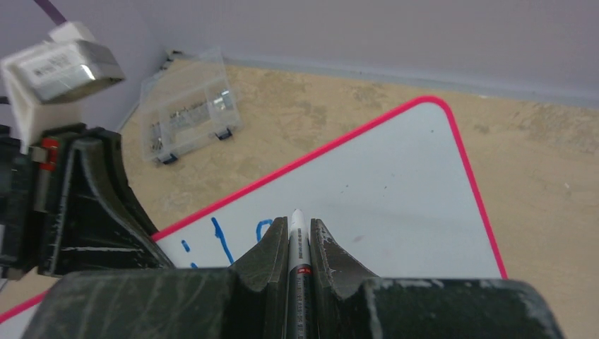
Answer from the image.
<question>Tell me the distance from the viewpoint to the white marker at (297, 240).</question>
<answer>0.121 m.</answer>
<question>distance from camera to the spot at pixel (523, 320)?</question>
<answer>0.030 m.</answer>
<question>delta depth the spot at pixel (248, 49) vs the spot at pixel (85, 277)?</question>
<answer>0.657 m.</answer>
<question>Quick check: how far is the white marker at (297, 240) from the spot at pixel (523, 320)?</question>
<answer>0.095 m.</answer>
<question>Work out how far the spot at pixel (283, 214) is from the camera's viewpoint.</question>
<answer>0.251 m.</answer>
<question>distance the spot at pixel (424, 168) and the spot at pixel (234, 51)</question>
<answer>0.592 m.</answer>
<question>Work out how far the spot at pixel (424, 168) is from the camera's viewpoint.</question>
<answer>0.258 m.</answer>
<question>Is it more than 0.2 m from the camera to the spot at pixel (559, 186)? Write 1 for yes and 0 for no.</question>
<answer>1</answer>
